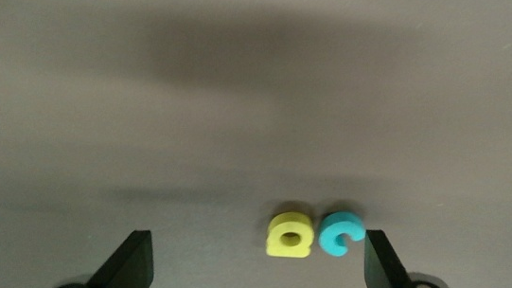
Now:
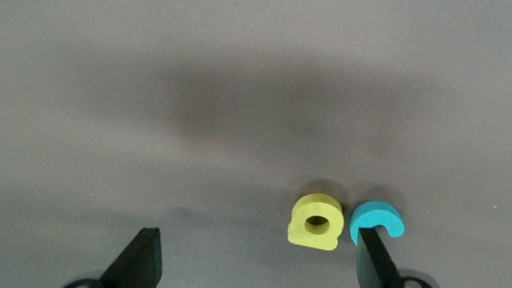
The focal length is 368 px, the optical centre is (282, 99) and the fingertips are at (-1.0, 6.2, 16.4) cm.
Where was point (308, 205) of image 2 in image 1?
[281, 224]
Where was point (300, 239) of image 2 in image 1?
[276, 251]
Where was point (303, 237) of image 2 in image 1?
[279, 249]
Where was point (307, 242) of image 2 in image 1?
[282, 253]
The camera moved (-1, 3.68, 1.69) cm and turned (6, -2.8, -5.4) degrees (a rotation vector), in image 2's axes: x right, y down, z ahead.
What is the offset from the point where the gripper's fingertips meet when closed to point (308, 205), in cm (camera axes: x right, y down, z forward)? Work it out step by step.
Same point in image 1: (281, 224)
Lens distortion: small
Corrected for the turn = (281, 224) rotated by (-6, 2.8, 5.4) degrees = (285, 269)
Parallax in y = 269 − 205 = 64 px
Pixels from centre = 269 − 99 = 170 px
Depth = (focal length × move down − pixels from centre × move ahead) ÷ parallax = (368 × 3.68 − 170 × 1.69) ÷ 64 = (1354.24 − 287.3) ÷ 64 = 1066.94 ÷ 64 = 16.7 cm
Right of the camera = (x − centre x) × depth ÷ focal length = (308 − 282) × 16.7 ÷ 368 = 1.2 cm
Down from the camera = (y − centre y) × depth ÷ focal length = (205 − 99) × 16.7 ÷ 368 = 4.8 cm
Offset = (right, down, depth) − fingertips = (1.2, 4.8, 16.7) − (-1.0, 6.2, 16.4) = (2.2, -1.4, 0.3) cm
Is that point where the fingertips would close? maybe
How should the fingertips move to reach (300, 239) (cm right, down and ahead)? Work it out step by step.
Same point in image 1: (276, 251)
Lens distortion: small
Corrected for the turn = (276, 251) rotated by (-6, 2.8, 5.4) degrees = (277, 298)
Parallax in y = 298 − 239 = 59 px
Pixels from centre = 298 − 99 = 199 px
Depth = (focal length × move down − pixels from centre × move ahead) ÷ parallax = (368 × 3.68 − 199 × 1.69) ÷ 59 = (1354.24 − 336.31) ÷ 59 = 1017.93 ÷ 59 = 17.3 cm
Right of the camera = (x − centre x) × depth ÷ focal length = (300 − 282) × 17.3 ÷ 368 = 0.8 cm
Down from the camera = (y − centre y) × depth ÷ focal length = (239 − 99) × 17.3 ÷ 368 = 6.6 cm
Offset = (right, down, depth) − fingertips = (0.8, 6.6, 17.3) − (-1.0, 6.2, 16.4) = (1.8, 0.4, 0.9) cm
Is that point where the fingertips would close? maybe
